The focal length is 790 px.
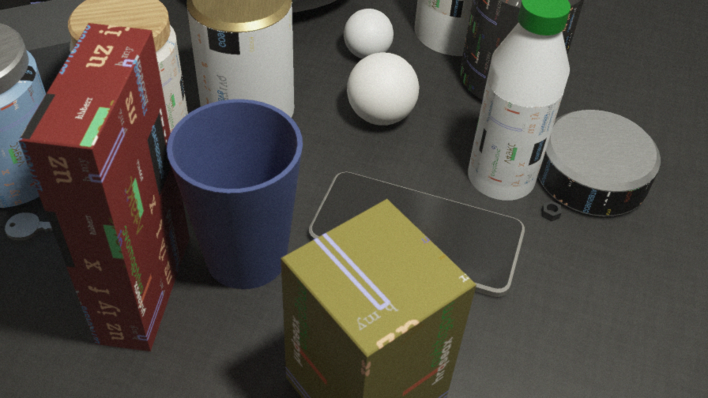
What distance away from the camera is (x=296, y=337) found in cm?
42.8

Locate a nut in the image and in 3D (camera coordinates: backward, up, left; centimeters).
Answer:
[552,208], at (-57.9, -0.7, -14.6)

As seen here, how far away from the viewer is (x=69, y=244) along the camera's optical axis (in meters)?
0.41

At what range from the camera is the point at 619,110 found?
2.165ft

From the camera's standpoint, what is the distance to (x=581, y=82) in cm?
68.2

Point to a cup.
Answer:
(239, 159)

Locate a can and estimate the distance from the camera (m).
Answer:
[599, 163], 0.567 m

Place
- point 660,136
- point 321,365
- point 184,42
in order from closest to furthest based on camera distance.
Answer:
point 321,365 → point 660,136 → point 184,42

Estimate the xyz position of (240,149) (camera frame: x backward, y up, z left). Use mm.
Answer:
(-510, 32, 73)

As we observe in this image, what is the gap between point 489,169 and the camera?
57.0 cm

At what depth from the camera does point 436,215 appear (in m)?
0.56

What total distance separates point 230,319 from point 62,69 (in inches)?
7.61

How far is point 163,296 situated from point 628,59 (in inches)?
18.07

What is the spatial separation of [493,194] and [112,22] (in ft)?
0.96

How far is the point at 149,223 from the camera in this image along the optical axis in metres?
0.46

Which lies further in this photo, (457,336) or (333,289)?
(457,336)

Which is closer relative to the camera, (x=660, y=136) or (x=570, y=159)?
(x=570, y=159)

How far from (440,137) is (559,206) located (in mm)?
112

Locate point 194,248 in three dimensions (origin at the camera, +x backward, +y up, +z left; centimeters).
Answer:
(-54.5, -3.4, 11.0)

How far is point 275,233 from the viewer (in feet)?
1.59
